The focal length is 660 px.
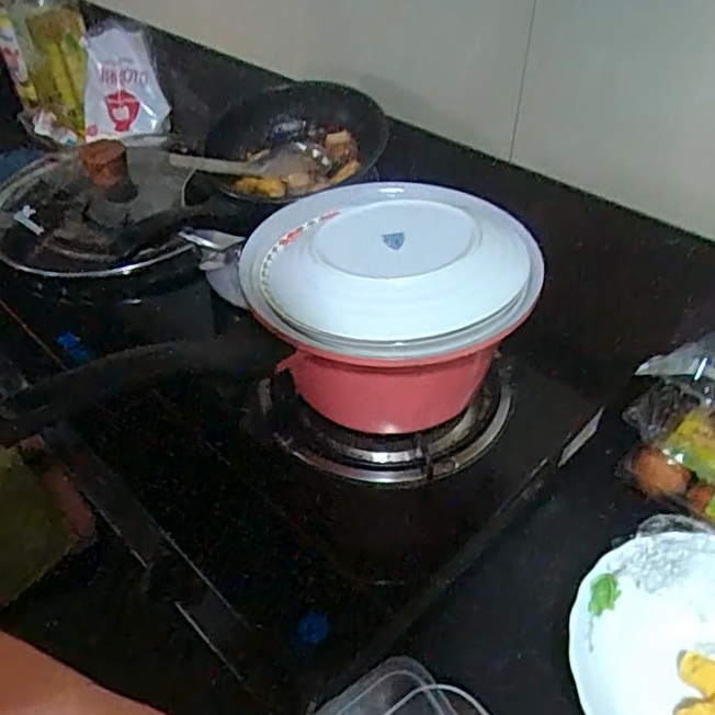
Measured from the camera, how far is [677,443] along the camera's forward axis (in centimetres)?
52.5

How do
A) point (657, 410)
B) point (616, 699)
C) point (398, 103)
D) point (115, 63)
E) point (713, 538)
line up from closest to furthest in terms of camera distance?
point (616, 699) → point (713, 538) → point (657, 410) → point (398, 103) → point (115, 63)

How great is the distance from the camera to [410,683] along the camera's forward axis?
1.372 ft

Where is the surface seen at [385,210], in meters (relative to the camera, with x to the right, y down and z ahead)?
(0.020, -0.108, 0.480)

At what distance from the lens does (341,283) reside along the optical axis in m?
0.412

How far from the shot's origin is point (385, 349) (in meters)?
0.385

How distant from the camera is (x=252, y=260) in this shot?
46.4cm

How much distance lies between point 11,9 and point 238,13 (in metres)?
0.499

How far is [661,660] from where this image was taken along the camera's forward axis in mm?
460

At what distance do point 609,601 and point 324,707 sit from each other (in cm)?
21.4

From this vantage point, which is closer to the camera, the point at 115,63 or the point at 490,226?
the point at 490,226

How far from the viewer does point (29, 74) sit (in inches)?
43.68

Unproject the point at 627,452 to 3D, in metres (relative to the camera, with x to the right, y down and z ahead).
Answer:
(0.225, 0.079, 0.548)

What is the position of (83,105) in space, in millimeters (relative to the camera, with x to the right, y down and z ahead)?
(-434, -399, 1045)

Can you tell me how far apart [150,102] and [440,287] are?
2.577 feet

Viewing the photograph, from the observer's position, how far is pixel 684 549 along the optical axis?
1.556 ft

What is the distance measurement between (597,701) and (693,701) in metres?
0.079

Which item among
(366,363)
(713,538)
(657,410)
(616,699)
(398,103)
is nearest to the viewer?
(366,363)

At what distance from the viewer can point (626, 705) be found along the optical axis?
1.403ft

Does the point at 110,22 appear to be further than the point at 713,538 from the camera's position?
Yes

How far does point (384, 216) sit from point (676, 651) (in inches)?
14.57

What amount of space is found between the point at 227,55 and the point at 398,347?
621 mm

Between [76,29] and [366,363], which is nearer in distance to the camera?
[366,363]
